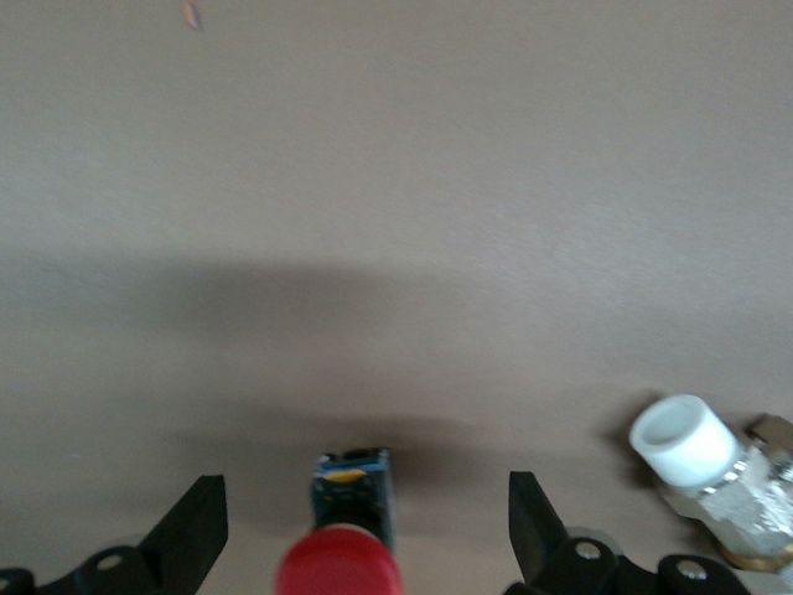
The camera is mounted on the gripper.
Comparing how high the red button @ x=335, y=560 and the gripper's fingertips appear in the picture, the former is lower.
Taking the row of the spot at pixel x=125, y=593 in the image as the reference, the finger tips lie above it.
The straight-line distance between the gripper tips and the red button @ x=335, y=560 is 2.8 centimetres.
